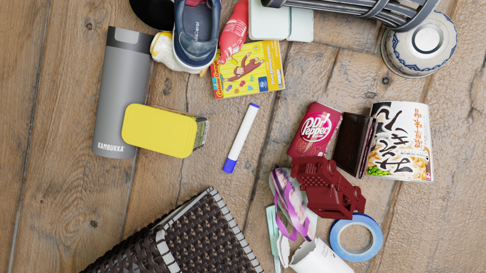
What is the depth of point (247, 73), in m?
0.619
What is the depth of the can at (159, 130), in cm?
64.8
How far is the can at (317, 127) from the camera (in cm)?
61.9
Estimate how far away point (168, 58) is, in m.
0.618
